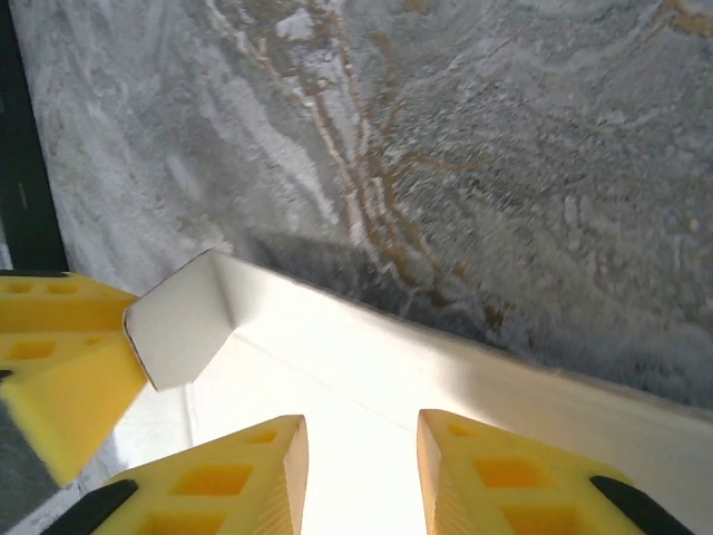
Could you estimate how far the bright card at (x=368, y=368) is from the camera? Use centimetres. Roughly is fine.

The bright card at (x=368, y=368) sits about 13 centimetres away.

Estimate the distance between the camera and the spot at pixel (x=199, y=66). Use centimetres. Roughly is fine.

Roughly 17 centimetres.

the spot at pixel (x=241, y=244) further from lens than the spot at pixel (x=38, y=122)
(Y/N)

N

